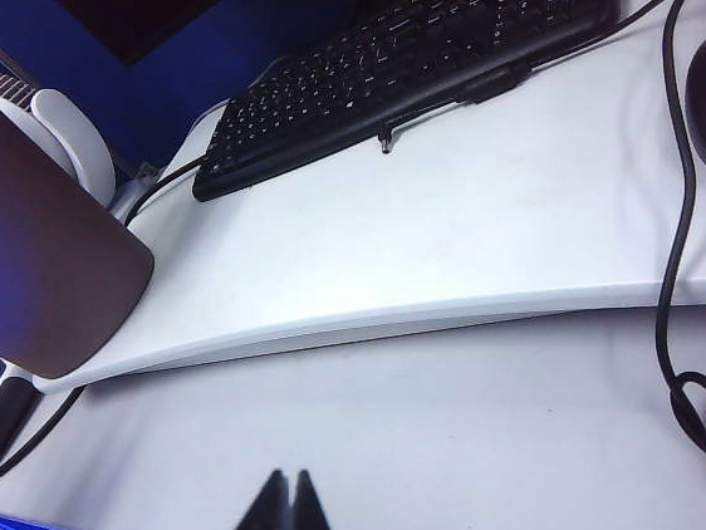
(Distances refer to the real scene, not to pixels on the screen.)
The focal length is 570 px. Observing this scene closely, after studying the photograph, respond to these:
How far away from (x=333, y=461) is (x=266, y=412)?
0.275 feet

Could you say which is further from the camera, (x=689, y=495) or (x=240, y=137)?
(x=240, y=137)

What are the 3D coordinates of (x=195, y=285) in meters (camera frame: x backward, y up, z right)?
(-0.507, -0.018, -0.140)

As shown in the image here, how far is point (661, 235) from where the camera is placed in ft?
0.835

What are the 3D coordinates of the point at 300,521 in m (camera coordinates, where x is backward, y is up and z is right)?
(-0.082, -0.036, -0.007)

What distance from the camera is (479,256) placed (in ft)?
1.034

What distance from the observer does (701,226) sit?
9.59 inches

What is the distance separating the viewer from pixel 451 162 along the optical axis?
385 millimetres

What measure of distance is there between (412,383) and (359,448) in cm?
5.1

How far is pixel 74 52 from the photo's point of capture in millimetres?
848

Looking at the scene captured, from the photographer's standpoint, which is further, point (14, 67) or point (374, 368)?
point (14, 67)

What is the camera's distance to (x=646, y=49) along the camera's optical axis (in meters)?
0.336

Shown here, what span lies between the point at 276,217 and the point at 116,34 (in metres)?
0.306

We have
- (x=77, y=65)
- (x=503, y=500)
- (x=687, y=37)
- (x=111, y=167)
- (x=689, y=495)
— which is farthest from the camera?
(x=77, y=65)

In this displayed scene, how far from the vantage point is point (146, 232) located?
0.674m

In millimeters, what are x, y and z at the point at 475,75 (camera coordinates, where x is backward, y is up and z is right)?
(-406, 134, 87)

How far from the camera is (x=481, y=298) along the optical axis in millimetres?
297

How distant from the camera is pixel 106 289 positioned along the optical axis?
52.6cm

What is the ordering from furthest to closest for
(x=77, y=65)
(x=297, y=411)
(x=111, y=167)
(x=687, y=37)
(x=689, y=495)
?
(x=77, y=65) → (x=111, y=167) → (x=297, y=411) → (x=687, y=37) → (x=689, y=495)

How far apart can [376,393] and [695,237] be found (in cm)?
20.3

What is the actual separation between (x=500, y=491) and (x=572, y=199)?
0.152m

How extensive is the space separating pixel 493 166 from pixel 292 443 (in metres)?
0.224

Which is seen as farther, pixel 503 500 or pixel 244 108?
pixel 244 108
